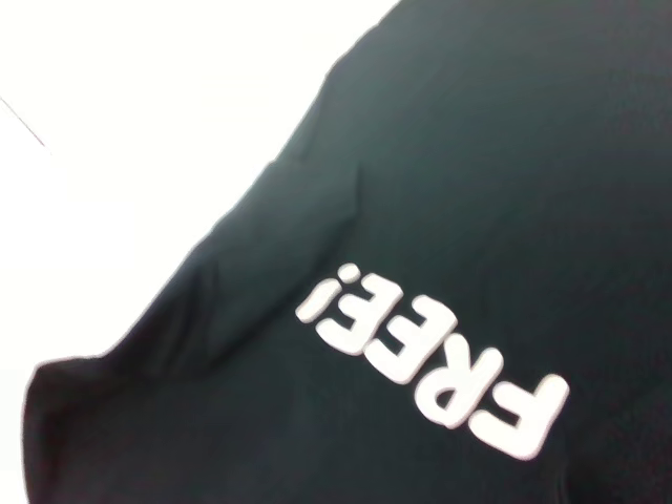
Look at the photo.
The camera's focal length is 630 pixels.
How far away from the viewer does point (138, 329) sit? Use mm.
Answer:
around 440 mm
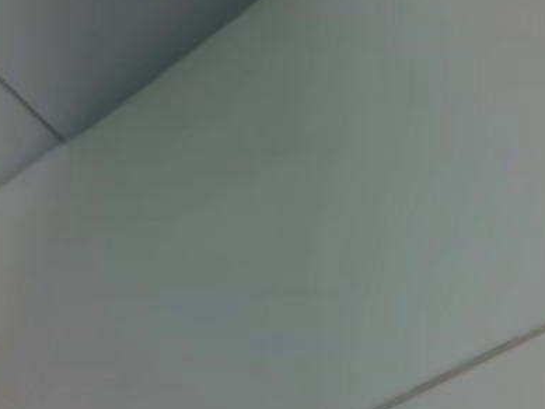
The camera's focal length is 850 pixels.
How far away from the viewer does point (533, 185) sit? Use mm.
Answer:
around 382 mm
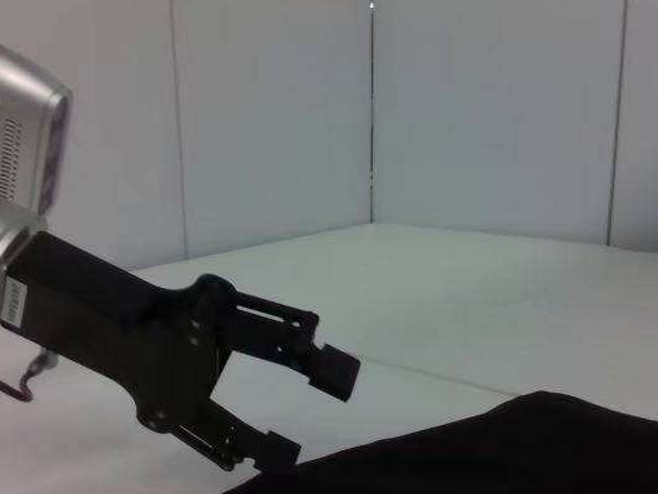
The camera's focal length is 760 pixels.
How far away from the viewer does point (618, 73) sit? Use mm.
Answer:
around 1003 mm
